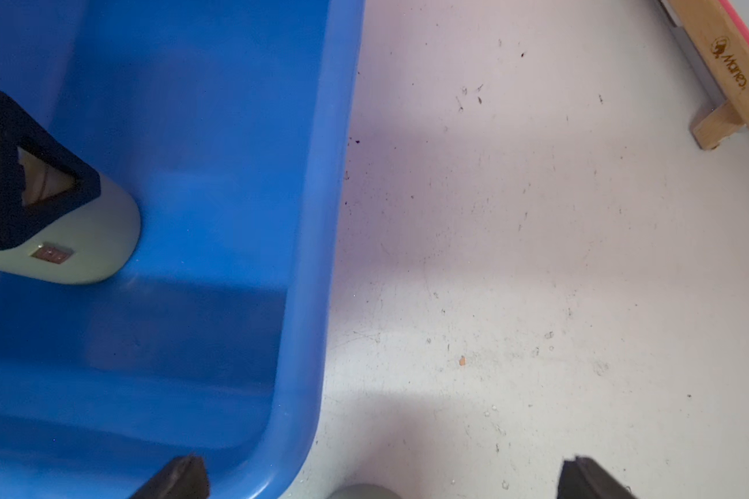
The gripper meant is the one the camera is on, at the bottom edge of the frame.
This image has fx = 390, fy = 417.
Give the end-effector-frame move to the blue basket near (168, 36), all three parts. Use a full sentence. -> Travel 0.199 m to the left, 0.100 m up and 0.322 m forward.
